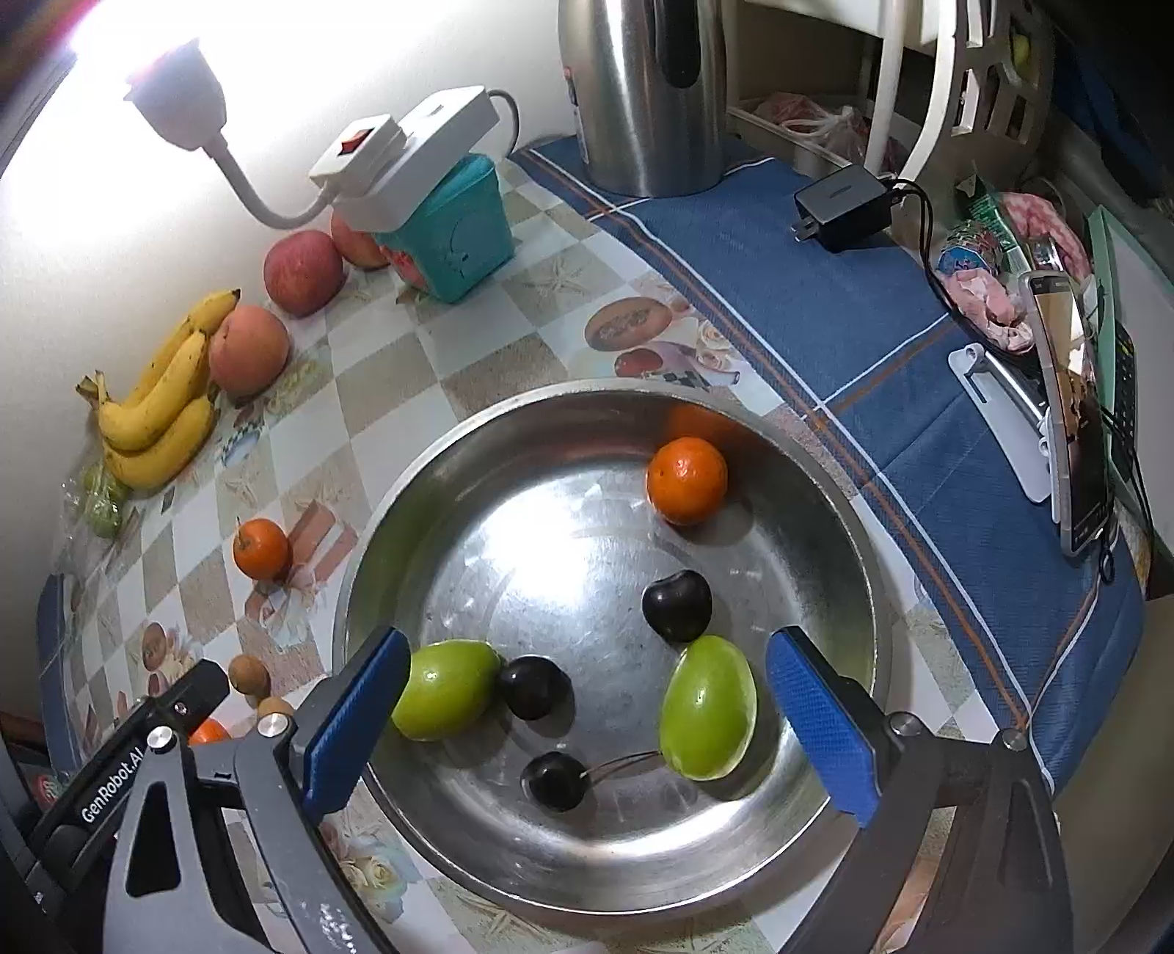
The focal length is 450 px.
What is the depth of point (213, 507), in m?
0.252
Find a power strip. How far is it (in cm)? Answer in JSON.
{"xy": [414, 152], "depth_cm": 17.0}
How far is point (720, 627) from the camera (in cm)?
18.3
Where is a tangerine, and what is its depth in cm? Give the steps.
Location: (686, 481)
Edges: (676, 438), (698, 524)
Size in pixels = √((698 − 676)² + (524 − 438)²) = 89 px
True size ≈ 3.6 cm
Depth = focal length × true size ÷ size in pixels = 450 × 3.6 ÷ 89 = 18.2 cm
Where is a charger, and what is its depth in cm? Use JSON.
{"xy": [840, 206], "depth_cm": 21.8}
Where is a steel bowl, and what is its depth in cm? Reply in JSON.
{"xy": [609, 386], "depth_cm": 19.4}
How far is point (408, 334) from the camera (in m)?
0.272
